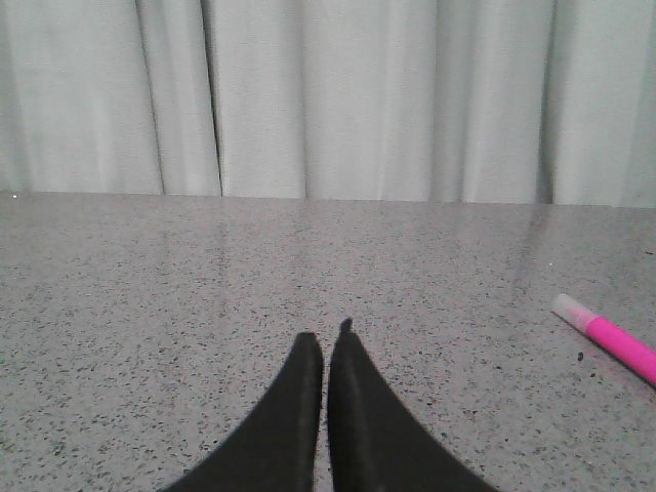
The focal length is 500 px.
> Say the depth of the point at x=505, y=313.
36.4 centimeters
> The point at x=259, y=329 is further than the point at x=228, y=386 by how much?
5.7 centimeters
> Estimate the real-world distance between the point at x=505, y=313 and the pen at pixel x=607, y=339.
6.7 centimeters
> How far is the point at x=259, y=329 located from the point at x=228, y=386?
6.1 centimeters
